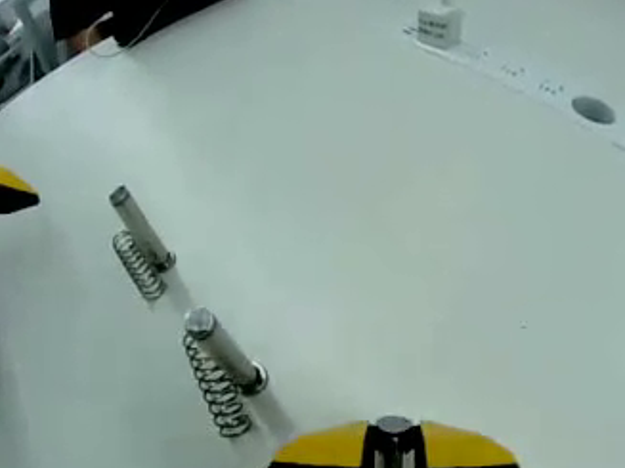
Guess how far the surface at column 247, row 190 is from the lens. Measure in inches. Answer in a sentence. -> The surface at column 247, row 190 is at a depth of 10.1 inches.
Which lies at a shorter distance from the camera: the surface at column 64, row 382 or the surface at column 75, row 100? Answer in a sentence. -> Between the surface at column 75, row 100 and the surface at column 64, row 382, the nearer to the camera turns out to be the surface at column 64, row 382.
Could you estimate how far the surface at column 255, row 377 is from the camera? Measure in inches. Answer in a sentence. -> In camera coordinates, the surface at column 255, row 377 has a depth of 6.6 inches.
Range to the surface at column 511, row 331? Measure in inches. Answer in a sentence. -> From where the picture was taken, the surface at column 511, row 331 is about 6.5 inches away.
